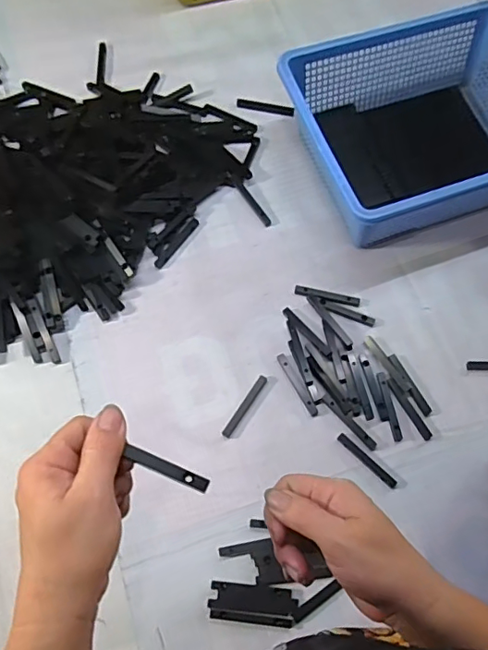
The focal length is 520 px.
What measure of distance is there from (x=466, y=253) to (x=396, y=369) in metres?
0.192

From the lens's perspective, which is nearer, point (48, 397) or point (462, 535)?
point (462, 535)

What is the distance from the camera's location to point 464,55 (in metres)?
0.692

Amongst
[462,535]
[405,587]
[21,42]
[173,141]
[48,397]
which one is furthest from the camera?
[21,42]

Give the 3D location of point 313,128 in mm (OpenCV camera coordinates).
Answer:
(78, -209, 582)

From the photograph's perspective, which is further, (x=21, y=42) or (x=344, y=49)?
(x=21, y=42)

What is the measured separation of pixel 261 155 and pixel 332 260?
177 millimetres

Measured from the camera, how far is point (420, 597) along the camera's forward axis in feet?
0.901

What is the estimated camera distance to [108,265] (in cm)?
61.1

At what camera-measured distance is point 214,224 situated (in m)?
0.656

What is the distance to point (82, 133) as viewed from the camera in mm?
687

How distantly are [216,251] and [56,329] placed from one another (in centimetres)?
20.1

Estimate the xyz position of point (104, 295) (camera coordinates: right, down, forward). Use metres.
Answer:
(-0.153, -0.029, 0.607)

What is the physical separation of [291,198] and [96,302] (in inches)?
10.59

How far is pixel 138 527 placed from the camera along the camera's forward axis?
49.3 cm

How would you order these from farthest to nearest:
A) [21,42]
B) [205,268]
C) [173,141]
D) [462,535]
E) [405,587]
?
[21,42] → [173,141] → [205,268] → [462,535] → [405,587]

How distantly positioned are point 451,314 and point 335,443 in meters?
0.214

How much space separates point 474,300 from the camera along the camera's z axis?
0.604m

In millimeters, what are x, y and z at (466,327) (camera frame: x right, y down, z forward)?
(262, 4, 588)

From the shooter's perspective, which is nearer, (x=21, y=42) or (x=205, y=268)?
(x=205, y=268)

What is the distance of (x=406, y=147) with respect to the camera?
2.146ft

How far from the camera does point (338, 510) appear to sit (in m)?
0.303

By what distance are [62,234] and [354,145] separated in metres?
0.357
